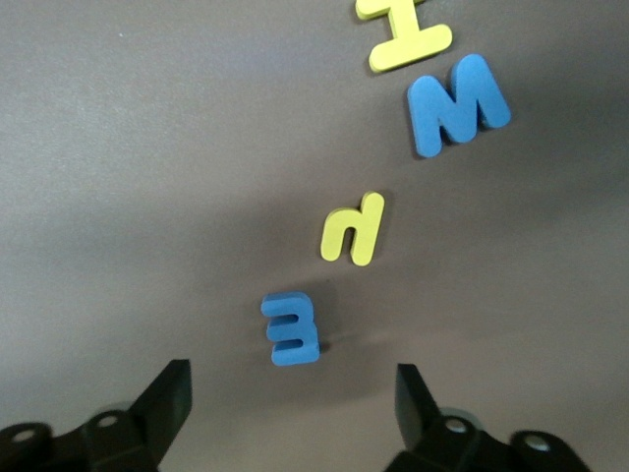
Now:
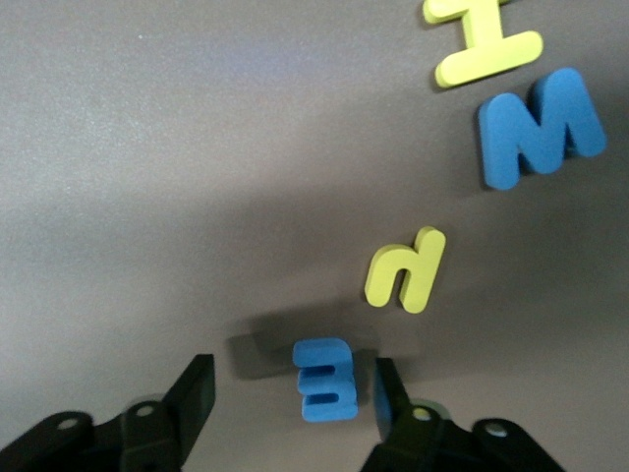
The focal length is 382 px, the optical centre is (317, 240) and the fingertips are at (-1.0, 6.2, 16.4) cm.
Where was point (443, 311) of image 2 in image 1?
[388, 263]
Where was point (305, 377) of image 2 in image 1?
[274, 325]
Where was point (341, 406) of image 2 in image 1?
[305, 350]
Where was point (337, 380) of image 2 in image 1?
[301, 327]
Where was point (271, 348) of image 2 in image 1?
[243, 302]
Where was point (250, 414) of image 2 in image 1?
[228, 363]
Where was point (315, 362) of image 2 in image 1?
[281, 312]
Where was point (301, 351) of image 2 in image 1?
[269, 303]
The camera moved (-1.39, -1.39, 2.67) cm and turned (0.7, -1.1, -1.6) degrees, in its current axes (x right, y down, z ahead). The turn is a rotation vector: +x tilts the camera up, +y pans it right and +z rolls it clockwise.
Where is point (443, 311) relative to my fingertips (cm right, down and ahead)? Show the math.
Match in image 1: (388, 263)
Lens distortion: small
With the camera's turn undone = (388, 263) rotated by (-0.7, 1.1, 1.6) degrees = (395, 270)
Shift in x = 395 - 443 = -48 px
Pixels from centre = 395 - 317 = 78 px
Depth = (focal length · move right - pixels from centre · move ahead) / shift = (382 · (-1.39) - 78 · 2.67) / (-48) = (-530.98 - 208.26) / (-48) = -739.24 / (-48) = 15.4 cm
Right of the camera = (x - centre x) · depth / focal length = (443 - 317) · 15.4 / 382 = 5.1 cm
Down from the camera = (y - centre y) · depth / focal length = (311 - 240) · 15.4 / 382 = 2.9 cm
Offset = (right, down, depth) - fingertips = (5.1, 2.9, 15.4) - (-1.0, 6.2, 16.4) = (6.1, -3.3, -1.0) cm
Between the fingers? no
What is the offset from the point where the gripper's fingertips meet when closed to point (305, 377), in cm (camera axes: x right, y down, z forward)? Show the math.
Match in image 1: (274, 325)
Lens distortion: small
With the camera's turn undone = (274, 325) rotated by (-0.7, 1.1, 1.6) degrees = (279, 329)
Shift in y = 329 - 377 = -48 px
Pixels from centre = 329 - 240 = 89 px
Depth = (focal length · move down - pixels from centre · move ahead) / shift = (382 · (-1.39) - 89 · 2.67) / (-48) = (-530.98 - 237.63) / (-48) = -768.61 / (-48) = 16.0 cm
Right of the camera = (x - centre x) · depth / focal length = (305 - 317) · 16.0 / 382 = -0.5 cm
Down from the camera = (y - centre y) · depth / focal length = (377 - 240) · 16.0 / 382 = 5.7 cm
Offset = (right, down, depth) - fingertips = (-0.5, 5.7, 16.0) - (-1.0, 6.2, 16.4) = (0.5, -0.5, -0.4) cm
Between the fingers? yes
